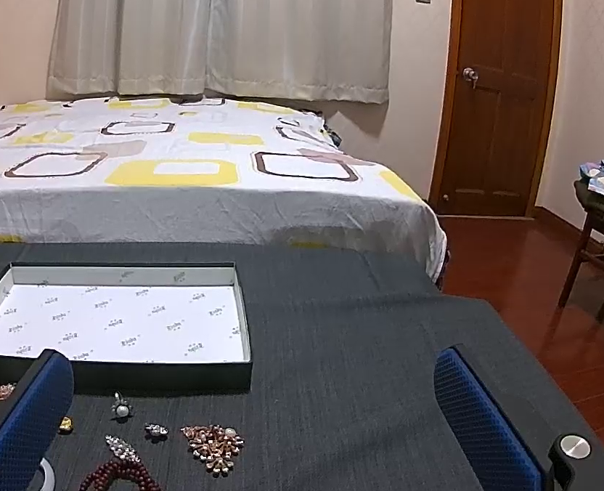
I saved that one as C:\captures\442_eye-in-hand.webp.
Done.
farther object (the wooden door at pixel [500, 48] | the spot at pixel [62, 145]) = The wooden door at pixel [500, 48].
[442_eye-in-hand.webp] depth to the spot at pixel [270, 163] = 97 centimeters.
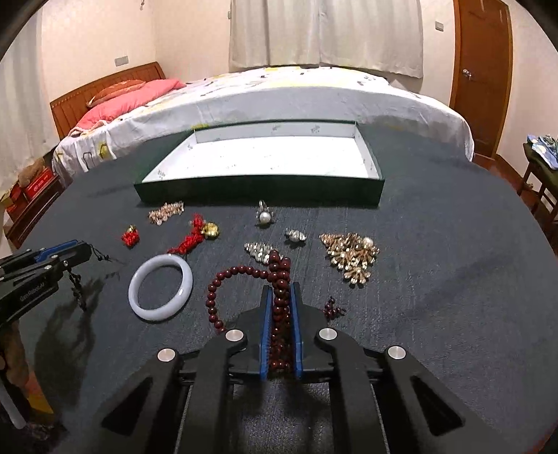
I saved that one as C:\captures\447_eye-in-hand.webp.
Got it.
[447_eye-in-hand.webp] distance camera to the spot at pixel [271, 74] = 103 centimeters.
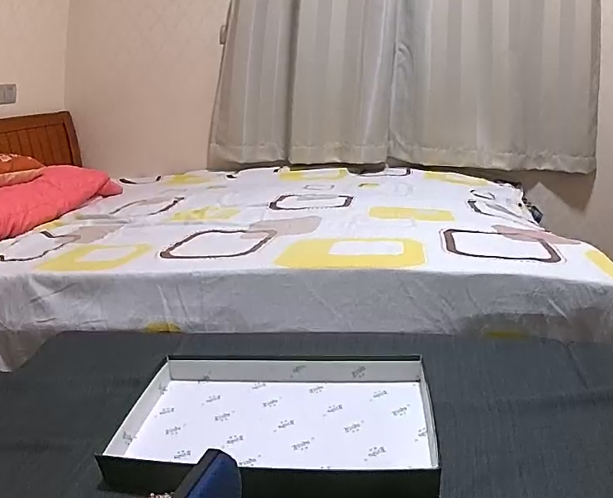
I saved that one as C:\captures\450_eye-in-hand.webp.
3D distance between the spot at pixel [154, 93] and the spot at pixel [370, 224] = 164 centimeters.
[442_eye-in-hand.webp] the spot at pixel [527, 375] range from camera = 47 centimeters.
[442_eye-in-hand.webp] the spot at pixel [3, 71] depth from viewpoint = 179 centimeters.
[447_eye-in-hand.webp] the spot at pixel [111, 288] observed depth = 18 centimeters.
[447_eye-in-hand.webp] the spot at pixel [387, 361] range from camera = 6 centimeters.
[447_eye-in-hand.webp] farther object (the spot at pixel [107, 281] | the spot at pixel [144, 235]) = The spot at pixel [144, 235].
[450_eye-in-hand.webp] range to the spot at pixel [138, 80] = 230 centimeters.
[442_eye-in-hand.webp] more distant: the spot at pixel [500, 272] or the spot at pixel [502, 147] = The spot at pixel [502, 147].
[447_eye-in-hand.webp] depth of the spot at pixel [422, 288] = 16 centimeters.
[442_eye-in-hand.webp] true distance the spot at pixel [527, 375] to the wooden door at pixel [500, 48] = 230 centimeters.
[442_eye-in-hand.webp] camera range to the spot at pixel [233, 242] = 79 centimeters.
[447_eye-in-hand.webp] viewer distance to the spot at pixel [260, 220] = 22 centimeters.
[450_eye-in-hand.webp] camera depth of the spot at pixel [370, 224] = 112 centimeters.
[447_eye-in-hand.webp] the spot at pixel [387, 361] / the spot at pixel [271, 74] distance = 132 centimeters.
